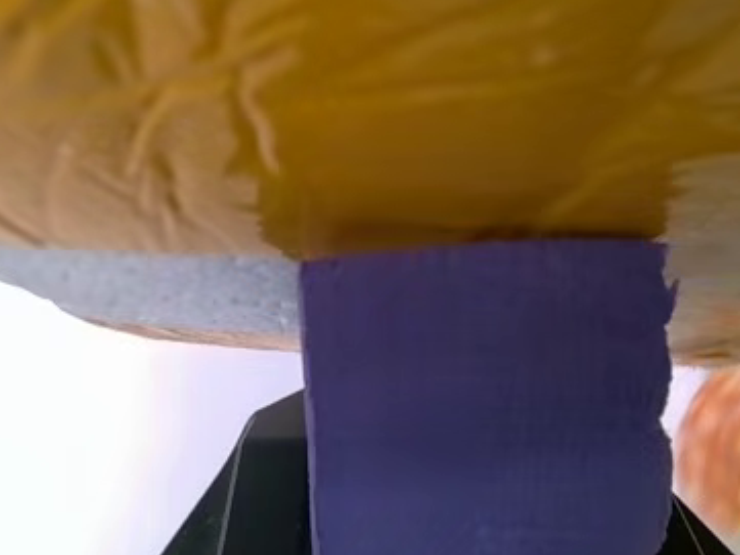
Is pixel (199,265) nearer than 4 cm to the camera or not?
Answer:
No.
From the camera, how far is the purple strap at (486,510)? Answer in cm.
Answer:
5.9 cm.
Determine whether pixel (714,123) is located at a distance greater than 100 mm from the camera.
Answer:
No.
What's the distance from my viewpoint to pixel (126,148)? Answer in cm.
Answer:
6.2 cm.
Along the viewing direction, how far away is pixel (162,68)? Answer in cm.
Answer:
5.3 cm.
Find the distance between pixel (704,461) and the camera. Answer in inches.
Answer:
17.9 in.
